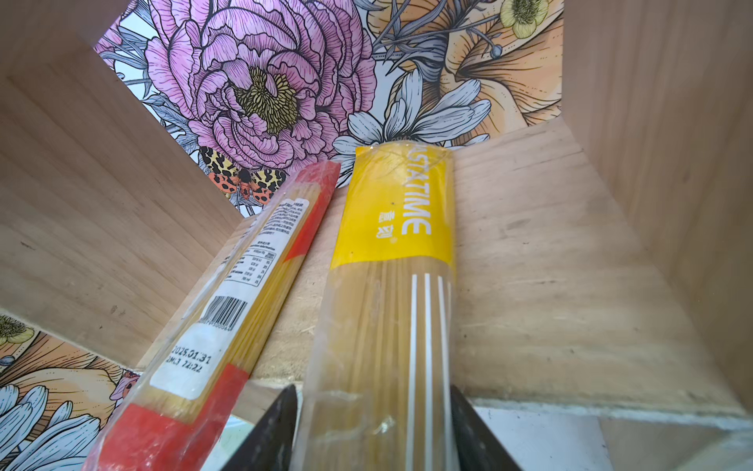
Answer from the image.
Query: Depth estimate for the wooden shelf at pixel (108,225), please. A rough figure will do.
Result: 24 centimetres.
